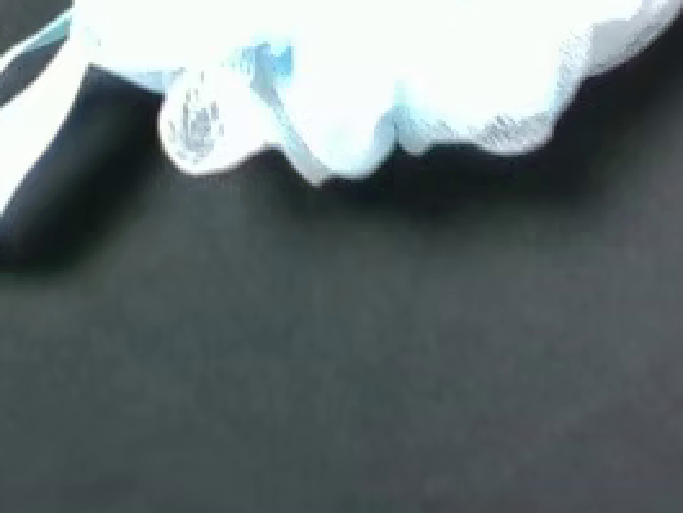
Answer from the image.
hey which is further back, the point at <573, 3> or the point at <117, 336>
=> point at <117, 336>
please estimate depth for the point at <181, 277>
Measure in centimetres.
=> 35.8
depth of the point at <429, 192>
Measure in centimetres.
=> 36.5
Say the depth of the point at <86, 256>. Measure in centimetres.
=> 35.6
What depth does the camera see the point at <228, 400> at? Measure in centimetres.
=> 35.7
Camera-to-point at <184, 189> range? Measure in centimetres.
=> 35.9
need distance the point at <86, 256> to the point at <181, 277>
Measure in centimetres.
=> 2.2
